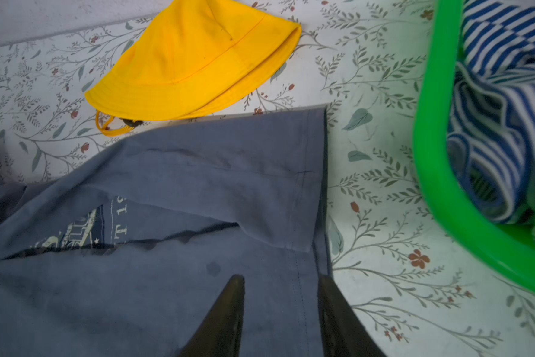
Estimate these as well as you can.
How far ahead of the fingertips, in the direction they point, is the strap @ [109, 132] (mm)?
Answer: 229mm
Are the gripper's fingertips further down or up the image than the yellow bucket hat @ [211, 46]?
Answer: Down
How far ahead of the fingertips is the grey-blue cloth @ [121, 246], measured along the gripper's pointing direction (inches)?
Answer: 4.3in
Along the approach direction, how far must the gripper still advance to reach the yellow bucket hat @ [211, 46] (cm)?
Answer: 24.3cm
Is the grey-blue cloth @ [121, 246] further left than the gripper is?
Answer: Yes
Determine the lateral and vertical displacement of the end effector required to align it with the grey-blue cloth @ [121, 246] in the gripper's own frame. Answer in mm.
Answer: Left: 186mm, then down: 87mm
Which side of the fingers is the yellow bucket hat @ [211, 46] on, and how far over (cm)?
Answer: Left: 9.3cm
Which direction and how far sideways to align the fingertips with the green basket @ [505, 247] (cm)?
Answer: Right: 9.3cm
